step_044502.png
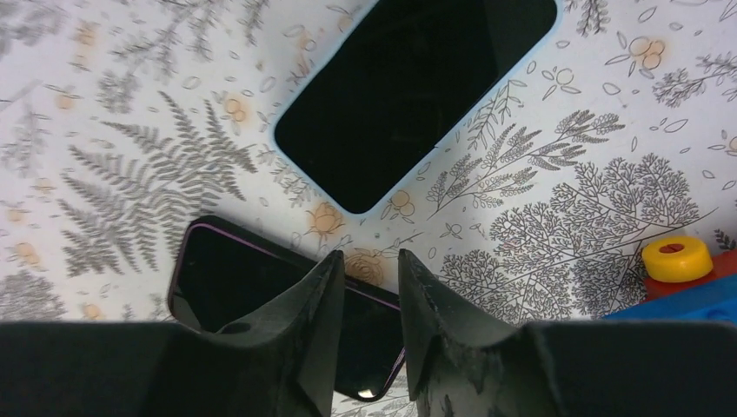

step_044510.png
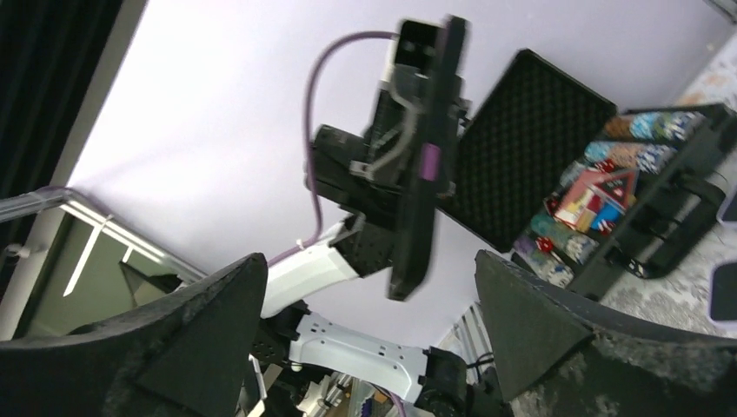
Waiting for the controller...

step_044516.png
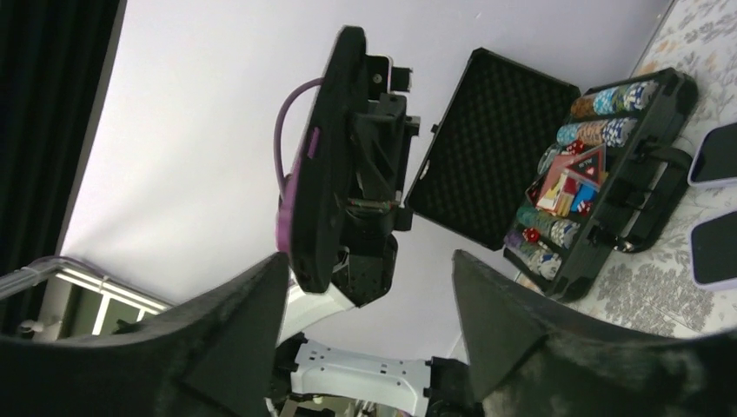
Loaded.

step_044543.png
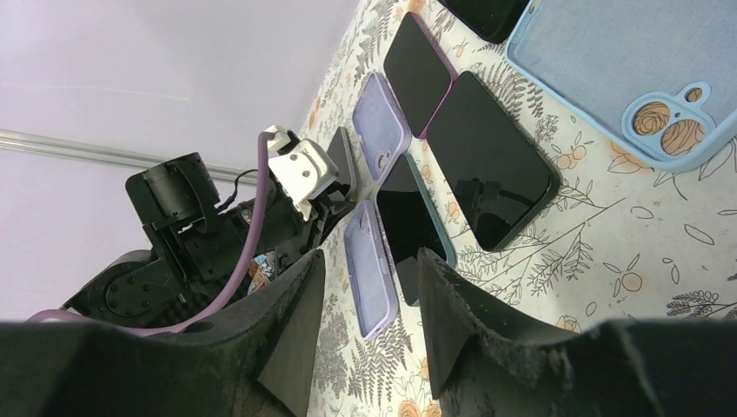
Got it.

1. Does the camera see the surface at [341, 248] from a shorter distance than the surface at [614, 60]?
no
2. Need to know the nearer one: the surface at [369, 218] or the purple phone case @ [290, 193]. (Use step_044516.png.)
the purple phone case @ [290, 193]
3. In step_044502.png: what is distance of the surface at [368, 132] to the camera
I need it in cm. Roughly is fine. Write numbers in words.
twenty centimetres
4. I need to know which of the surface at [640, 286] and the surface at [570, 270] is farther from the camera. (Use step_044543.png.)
the surface at [570, 270]
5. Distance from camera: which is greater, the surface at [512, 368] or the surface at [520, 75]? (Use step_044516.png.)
the surface at [520, 75]
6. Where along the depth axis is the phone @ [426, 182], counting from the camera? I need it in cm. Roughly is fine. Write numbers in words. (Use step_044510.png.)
sixteen centimetres
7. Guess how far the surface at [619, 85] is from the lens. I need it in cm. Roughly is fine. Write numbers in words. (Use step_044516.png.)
fifty-four centimetres
